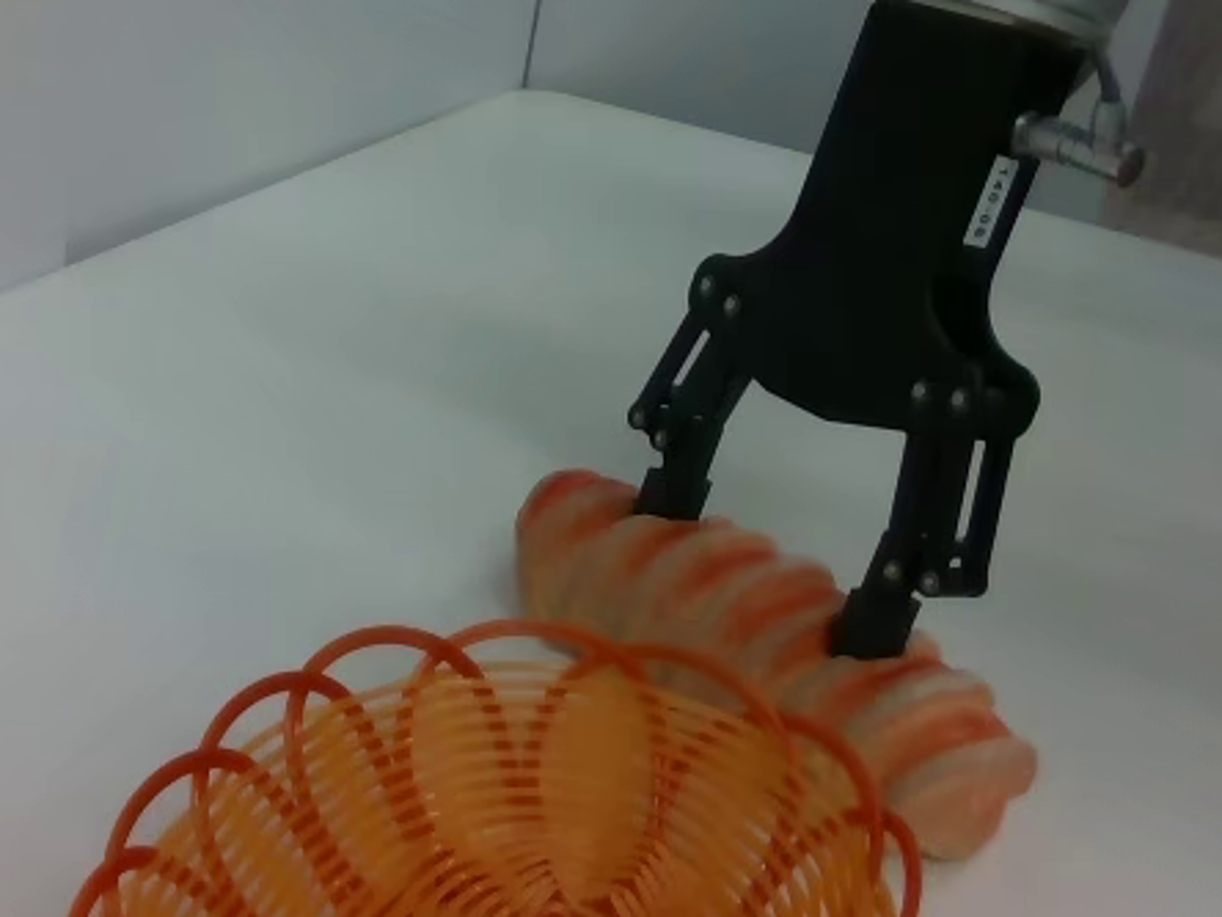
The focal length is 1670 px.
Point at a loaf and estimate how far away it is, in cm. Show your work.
Pixel: (747, 626)
Opposite edges: (527, 503), (1019, 796)
Size in pixels = sqrt((1019 - 527)^2 + (796 - 503)^2) = 573 px
Physical size ≈ 13.0 cm
Depth = focal length * physical size / size in pixels = 1670 * 13.0 / 573 = 37.9 cm
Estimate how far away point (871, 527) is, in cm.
49.3
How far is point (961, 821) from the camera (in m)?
0.36
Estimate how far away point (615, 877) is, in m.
0.32
